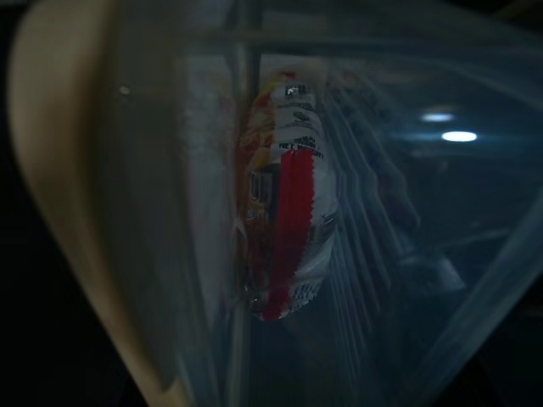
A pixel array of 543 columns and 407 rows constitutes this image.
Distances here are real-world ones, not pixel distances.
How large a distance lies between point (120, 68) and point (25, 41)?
0.032 metres

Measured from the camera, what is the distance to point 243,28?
0.519 feet

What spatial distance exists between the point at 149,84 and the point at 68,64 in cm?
2.9

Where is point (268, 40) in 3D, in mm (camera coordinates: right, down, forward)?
(-3, -78, 164)

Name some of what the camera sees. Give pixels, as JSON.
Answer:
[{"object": "clear plastic container", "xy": [280, 203]}]

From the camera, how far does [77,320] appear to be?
10.4cm

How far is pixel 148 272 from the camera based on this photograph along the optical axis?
0.114 m

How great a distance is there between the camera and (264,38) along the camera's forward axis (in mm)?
163

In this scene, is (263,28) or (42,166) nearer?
(42,166)

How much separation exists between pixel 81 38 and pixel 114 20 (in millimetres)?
15

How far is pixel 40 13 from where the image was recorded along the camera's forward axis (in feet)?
0.412

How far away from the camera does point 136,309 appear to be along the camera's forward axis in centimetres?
9.6

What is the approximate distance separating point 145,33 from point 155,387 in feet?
0.425

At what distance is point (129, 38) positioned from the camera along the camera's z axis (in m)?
0.134

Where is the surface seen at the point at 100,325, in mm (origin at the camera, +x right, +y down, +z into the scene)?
(-51, 36, 99)

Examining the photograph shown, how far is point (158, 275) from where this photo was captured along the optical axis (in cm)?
11.3

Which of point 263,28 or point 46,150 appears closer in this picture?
point 46,150
